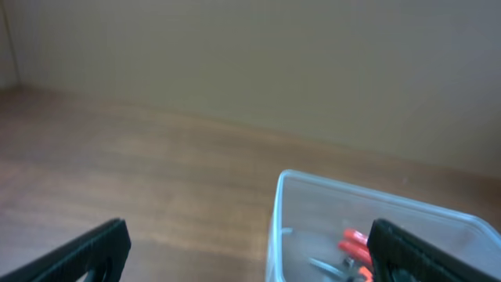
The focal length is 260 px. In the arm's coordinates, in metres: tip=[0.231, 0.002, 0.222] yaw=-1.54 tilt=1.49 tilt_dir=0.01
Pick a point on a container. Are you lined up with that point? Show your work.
Container: pixel (275, 227)
Where the gripper would land if lowered vertically: below the image
Gap right in the image ~ 0.059 m
Gap up in the image ~ 0.124 m
Image right, in the arm's axes = (cos(yaw), sin(yaw)) = (cos(-1.54), sin(-1.54)) = (0.031, -1.000)
Image up, in the arm's axes = (-sin(yaw), cos(yaw)) = (1.000, 0.031)
Move = gap right * image right + gap up * image up = 0.059 * (0.031, -1.000) + 0.124 * (1.000, 0.031) = (0.126, -0.055) m
New position = tip + move = (0.231, 0.002) + (0.126, -0.055) = (0.357, -0.053) m
Distance to move = sqrt(0.126**2 + (-0.055)**2) = 0.137 m
Lined up (within 0.02 m)? 0.137 >= 0.02, so no
